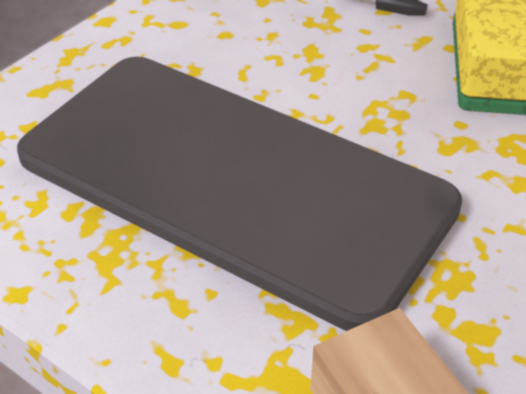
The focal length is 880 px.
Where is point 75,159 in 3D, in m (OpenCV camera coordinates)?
(-0.063, -0.013, 0.295)

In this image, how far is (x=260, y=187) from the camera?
11.25 inches

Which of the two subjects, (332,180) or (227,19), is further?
(227,19)

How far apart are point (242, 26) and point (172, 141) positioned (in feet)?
0.281

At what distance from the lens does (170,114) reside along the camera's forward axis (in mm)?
312

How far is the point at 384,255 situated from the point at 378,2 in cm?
14.5

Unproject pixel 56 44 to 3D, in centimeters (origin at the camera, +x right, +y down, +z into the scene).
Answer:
(-8.4, -6.2, 35.6)

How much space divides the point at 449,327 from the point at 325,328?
36mm

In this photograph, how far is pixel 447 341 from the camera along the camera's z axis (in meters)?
0.253

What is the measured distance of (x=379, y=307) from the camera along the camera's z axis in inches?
9.88

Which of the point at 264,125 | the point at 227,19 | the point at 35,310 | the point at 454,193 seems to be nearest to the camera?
the point at 35,310

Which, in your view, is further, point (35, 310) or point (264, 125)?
point (264, 125)

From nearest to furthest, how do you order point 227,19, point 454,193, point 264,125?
point 454,193 → point 264,125 → point 227,19

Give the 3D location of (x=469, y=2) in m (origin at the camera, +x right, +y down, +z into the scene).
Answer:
(0.078, -0.073, 0.331)

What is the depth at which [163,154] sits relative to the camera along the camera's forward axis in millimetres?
297

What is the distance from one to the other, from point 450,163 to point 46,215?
138 mm

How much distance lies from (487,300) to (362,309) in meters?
0.041

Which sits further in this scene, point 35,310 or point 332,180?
point 332,180

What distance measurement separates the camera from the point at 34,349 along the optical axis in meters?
0.253

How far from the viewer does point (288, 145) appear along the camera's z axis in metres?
0.300

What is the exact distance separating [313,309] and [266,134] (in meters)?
0.074

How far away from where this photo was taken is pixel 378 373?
0.221m

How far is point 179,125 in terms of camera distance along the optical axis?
12.12 inches
